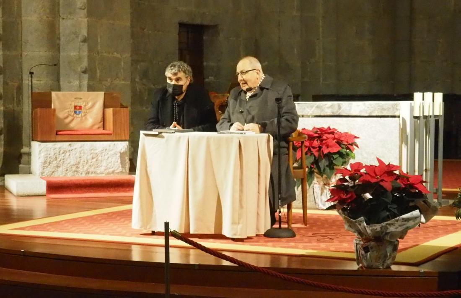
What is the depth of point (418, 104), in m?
12.600
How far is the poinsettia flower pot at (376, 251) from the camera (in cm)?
787.1
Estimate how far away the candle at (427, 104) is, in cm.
1283.8
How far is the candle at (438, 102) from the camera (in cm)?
1328.7
